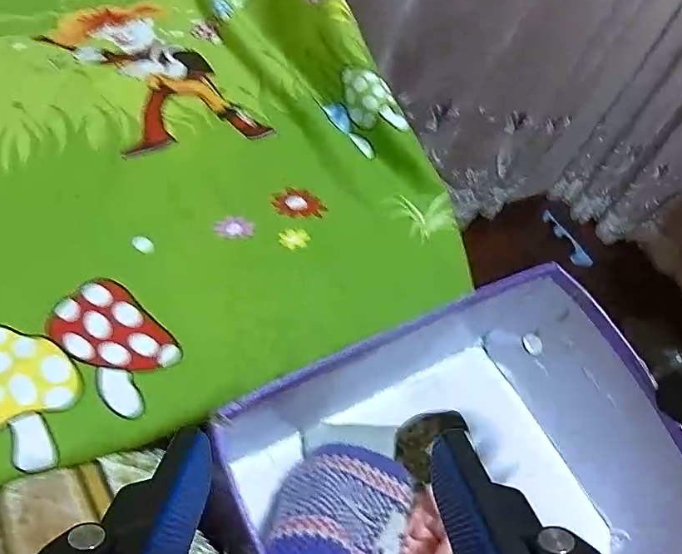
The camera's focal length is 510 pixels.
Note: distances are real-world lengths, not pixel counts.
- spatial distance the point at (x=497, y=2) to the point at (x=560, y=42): 20.8 centimetres
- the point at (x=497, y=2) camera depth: 74.1 centimetres
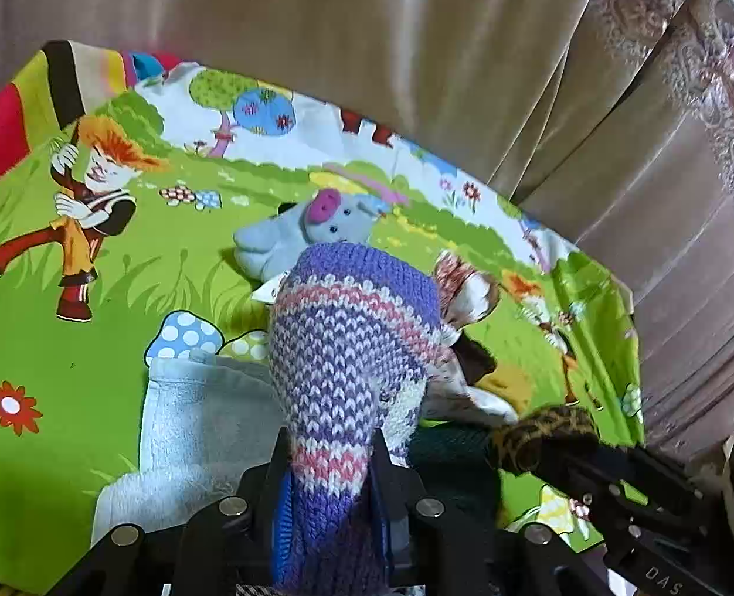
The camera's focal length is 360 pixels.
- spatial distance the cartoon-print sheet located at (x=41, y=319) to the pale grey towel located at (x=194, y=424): 12.6 centimetres
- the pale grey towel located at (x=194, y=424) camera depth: 16.4 centimetres
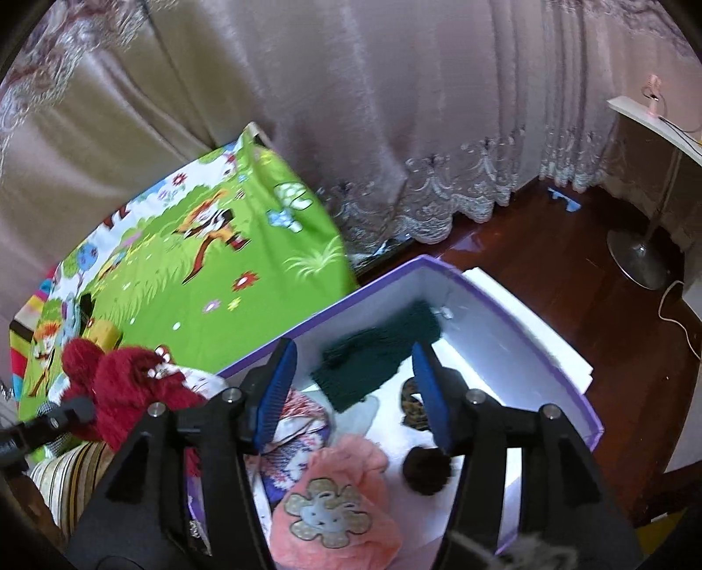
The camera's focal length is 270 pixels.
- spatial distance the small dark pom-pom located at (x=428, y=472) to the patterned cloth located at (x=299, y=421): 14.2 centimetres
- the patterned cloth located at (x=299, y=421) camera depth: 21.9 centimetres
